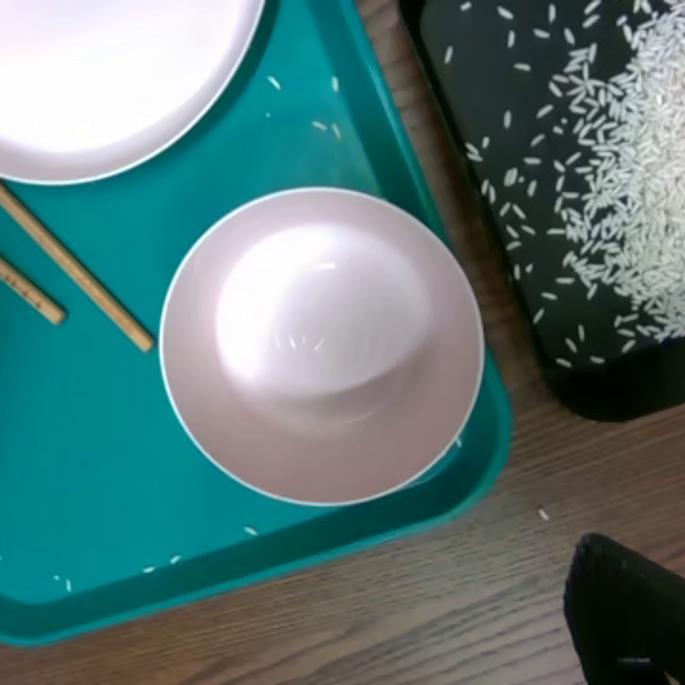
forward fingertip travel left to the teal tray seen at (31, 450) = 19.1 centimetres.
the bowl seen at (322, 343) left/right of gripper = Right.
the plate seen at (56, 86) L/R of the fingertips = Left.
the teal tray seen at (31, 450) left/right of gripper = Left.
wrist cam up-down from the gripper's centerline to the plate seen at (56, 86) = Up 6.0 centimetres.
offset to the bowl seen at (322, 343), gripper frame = Right 2.3 centimetres, then down 4.4 centimetres, then forward 17.7 centimetres.
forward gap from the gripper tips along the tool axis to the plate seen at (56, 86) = 22.4 centimetres.
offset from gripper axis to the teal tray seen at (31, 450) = Left 12.3 centimetres, then down 11.1 centimetres.
